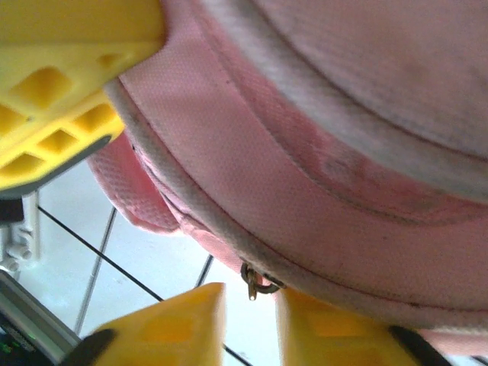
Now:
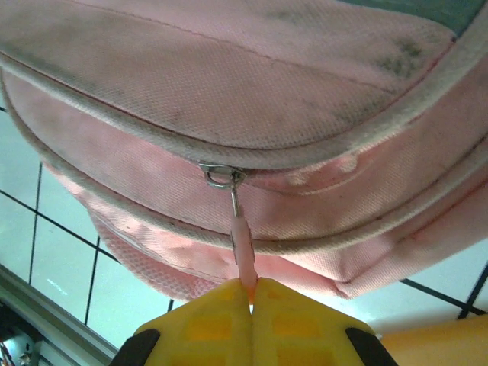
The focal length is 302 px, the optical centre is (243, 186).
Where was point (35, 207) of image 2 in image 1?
[99, 248]
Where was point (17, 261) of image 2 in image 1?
[62, 303]
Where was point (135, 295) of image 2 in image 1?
out of view
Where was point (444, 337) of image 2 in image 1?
out of view
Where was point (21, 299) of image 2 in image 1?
[61, 347]
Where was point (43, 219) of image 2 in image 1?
[110, 265]
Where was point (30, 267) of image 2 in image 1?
[81, 315]
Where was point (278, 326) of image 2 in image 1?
on the gripper
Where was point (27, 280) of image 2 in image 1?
[72, 329]
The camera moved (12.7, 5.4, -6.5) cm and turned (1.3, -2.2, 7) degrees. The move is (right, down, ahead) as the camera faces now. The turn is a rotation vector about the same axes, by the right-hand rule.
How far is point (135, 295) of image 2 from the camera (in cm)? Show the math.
Match in image 1: out of view, so can't triangulate
Estimated depth ≈ 29.7 cm
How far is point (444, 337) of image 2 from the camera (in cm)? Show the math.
Match in image 1: out of view, so can't triangulate
Estimated depth ≈ 18.0 cm
